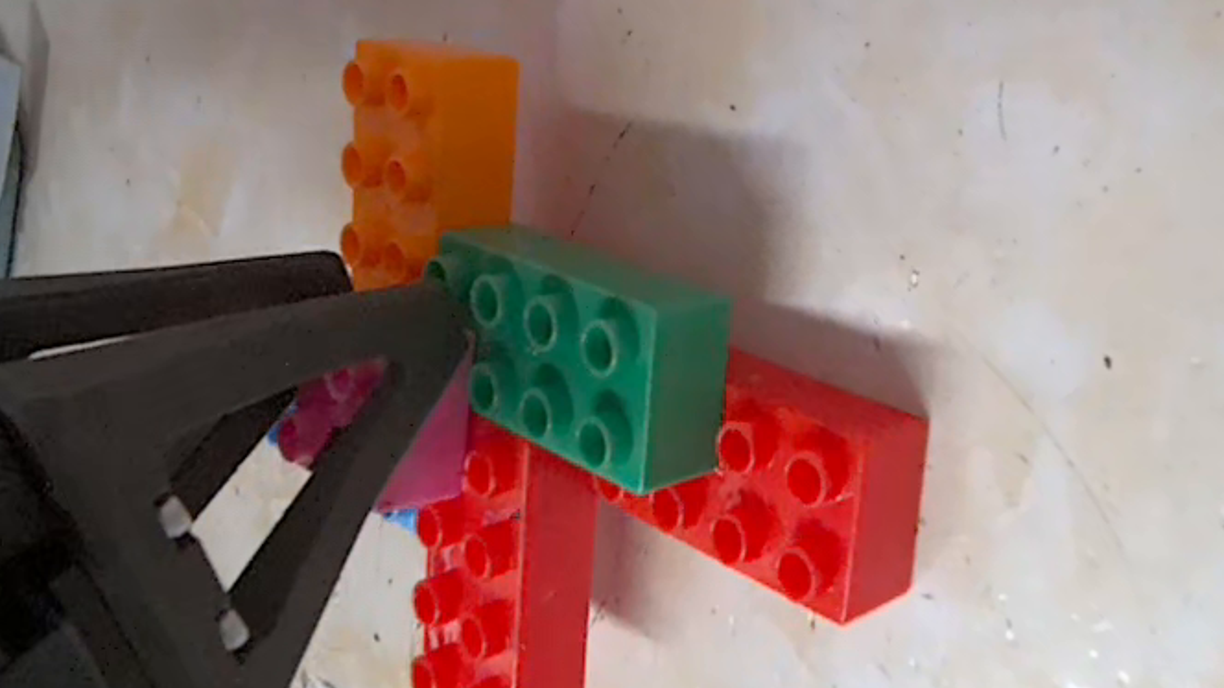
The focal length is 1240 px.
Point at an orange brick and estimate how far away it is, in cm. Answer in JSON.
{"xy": [428, 161], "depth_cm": 24.9}
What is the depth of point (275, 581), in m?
0.204
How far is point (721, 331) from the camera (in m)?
0.219
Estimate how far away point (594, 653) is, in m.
0.288
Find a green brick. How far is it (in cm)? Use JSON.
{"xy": [600, 345], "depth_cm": 21.6}
